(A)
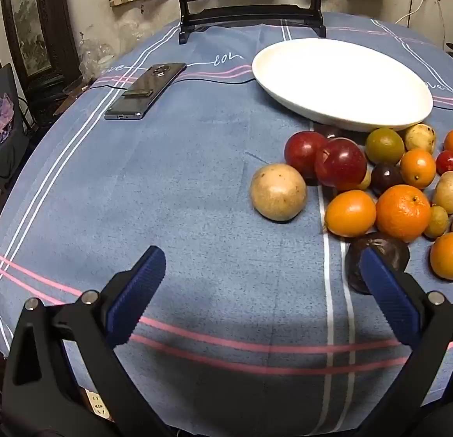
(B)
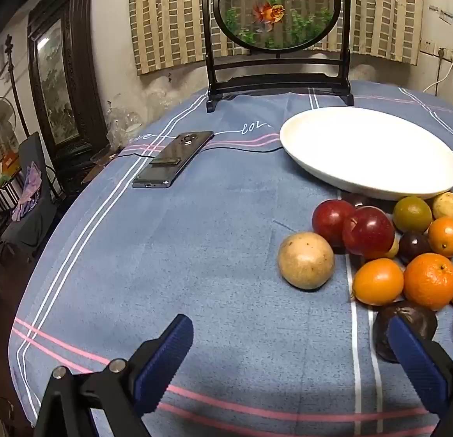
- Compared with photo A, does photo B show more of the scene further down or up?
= up
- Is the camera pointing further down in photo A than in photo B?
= yes
